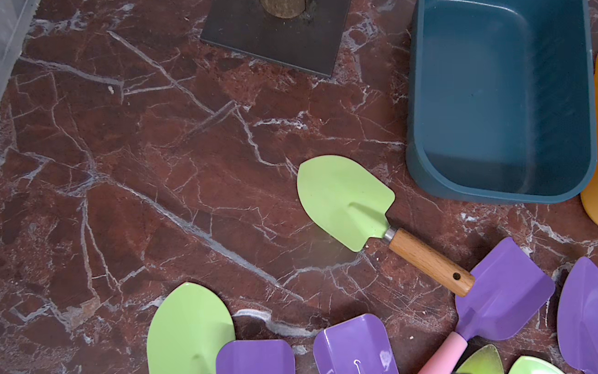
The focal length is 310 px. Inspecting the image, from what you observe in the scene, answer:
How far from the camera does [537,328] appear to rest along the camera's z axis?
0.894 ft

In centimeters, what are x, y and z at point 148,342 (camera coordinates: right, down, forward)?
(-13.0, 12.9, 27.8)

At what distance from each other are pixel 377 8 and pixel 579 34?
20.3 centimetres

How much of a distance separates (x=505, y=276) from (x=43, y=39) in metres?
0.522

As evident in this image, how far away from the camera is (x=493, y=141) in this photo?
31.7 centimetres

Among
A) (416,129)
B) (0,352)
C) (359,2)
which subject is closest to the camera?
(416,129)

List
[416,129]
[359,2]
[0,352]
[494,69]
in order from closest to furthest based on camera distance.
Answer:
[416,129], [0,352], [494,69], [359,2]

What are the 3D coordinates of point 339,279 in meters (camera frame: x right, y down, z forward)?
(0.040, 0.085, 0.294)

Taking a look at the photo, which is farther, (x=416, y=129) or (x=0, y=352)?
(x=0, y=352)

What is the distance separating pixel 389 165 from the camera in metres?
0.319

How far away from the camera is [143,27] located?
0.367 meters

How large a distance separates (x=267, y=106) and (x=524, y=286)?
31.0 cm

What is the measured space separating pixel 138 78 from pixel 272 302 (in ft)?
0.841

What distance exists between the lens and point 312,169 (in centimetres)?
31.7

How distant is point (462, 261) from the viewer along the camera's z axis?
0.956 feet

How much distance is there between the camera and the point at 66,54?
36.1cm

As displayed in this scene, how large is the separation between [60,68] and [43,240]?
6.49 inches

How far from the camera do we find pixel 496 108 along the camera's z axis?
1.070 ft

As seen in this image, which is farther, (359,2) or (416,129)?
(359,2)

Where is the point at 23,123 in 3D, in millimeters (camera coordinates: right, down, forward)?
(-268, -56, 344)

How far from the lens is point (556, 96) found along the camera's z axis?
29.3cm

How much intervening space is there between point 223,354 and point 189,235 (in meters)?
0.110

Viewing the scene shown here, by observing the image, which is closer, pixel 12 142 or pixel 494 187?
pixel 494 187
